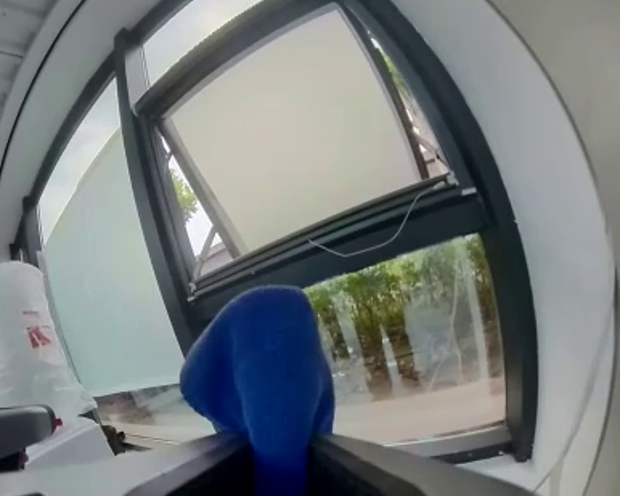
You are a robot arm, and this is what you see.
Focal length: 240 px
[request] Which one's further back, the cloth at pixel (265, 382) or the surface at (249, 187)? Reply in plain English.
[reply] The surface at (249, 187) is deeper.
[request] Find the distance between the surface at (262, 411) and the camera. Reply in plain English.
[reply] About 76 mm.
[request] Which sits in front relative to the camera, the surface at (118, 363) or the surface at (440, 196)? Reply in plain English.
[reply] The surface at (440, 196) is closest.
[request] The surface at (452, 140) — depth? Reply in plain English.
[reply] The camera is 510 mm from the surface at (452, 140).
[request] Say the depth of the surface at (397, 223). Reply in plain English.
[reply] 553 mm or so.
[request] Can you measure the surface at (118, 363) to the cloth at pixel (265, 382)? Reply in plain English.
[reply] I'd say 1515 mm.
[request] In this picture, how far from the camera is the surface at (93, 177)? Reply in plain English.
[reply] Around 1028 mm.
